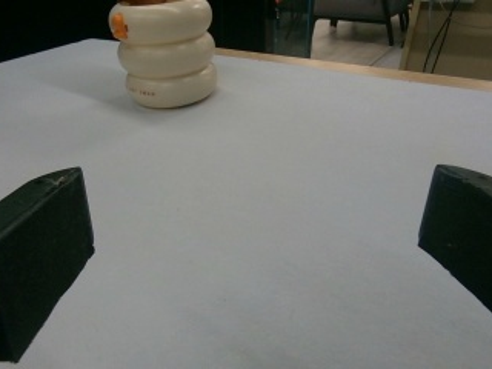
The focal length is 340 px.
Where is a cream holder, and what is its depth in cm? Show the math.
Pixel: (165, 53)
Edges: (119, 56), (213, 51)
Size in pixels = sqrt((213 - 119)**2 + (56 - 51)**2) = 94 px
Physical size ~ 9.5 cm
Depth = focal length * physical size / size in pixels = 340 * 9.5 / 94 = 34.4 cm
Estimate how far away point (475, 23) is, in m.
1.20
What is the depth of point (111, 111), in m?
0.37
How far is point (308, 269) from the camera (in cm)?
17.5
